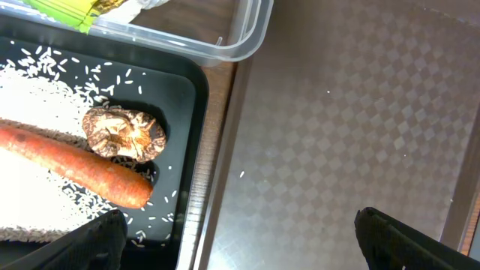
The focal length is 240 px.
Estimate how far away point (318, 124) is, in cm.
24.5
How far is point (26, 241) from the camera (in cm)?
21.0
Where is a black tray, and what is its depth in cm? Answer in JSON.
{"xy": [172, 98], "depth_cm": 21.9}
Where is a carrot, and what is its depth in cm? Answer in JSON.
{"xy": [109, 179], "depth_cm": 18.8}
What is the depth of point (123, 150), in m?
0.202
